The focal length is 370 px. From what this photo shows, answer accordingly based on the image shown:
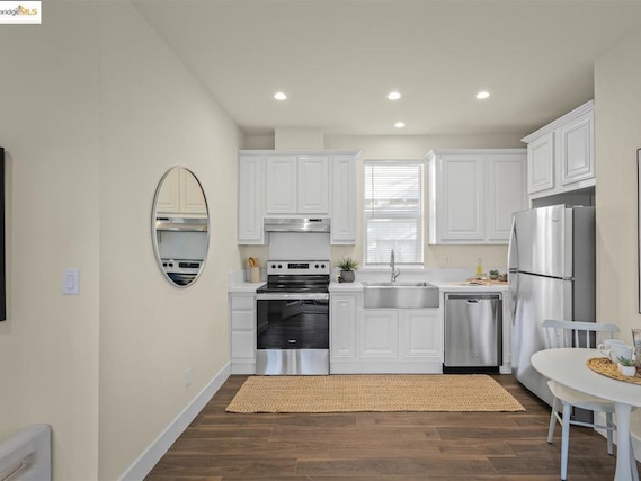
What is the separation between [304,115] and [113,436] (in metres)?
3.15

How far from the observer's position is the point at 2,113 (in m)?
1.79

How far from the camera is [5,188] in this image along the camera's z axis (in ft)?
5.87

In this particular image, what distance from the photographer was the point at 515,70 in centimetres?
285

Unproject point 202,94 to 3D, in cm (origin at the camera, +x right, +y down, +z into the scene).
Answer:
(-99, -123, 315)

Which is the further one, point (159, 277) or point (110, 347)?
point (159, 277)

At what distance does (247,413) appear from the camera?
9.94 ft

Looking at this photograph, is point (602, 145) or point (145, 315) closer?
point (145, 315)

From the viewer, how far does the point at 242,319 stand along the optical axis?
12.8 ft

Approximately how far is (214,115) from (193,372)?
7.43 ft

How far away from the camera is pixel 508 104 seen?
354 centimetres

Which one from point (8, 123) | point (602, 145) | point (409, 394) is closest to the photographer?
point (8, 123)

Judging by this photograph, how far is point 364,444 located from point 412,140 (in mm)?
3465

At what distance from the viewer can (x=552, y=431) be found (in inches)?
97.8

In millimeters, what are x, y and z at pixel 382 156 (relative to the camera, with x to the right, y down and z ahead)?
(780, -1058, 4616)

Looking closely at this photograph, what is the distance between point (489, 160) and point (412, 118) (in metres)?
1.06

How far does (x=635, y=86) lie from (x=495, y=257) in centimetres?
246

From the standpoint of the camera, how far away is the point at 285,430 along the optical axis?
108 inches

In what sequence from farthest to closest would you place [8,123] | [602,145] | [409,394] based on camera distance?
[409,394], [602,145], [8,123]

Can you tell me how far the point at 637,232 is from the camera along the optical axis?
2.31 metres

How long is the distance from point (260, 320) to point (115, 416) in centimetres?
200

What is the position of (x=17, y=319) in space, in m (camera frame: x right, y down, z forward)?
(-1.45, 0.38, 1.82)
